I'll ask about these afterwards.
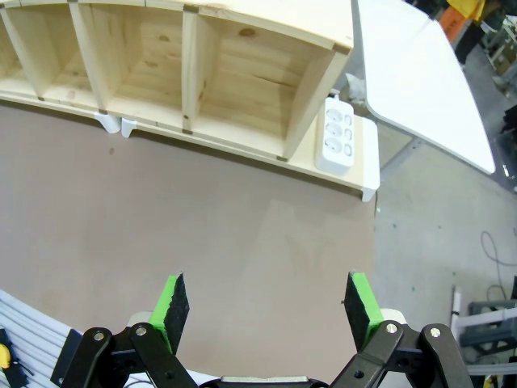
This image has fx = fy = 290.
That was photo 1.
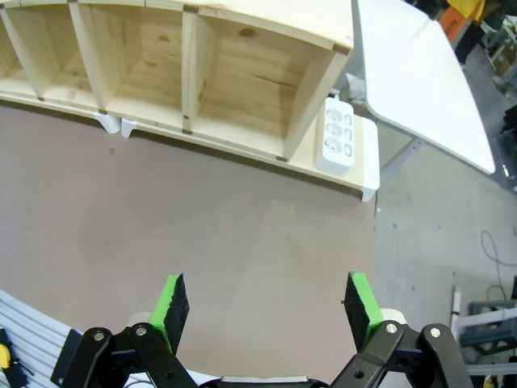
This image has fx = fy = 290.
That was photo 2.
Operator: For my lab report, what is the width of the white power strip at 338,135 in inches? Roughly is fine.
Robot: 3 inches
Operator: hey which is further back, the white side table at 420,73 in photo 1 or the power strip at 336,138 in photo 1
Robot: the white side table
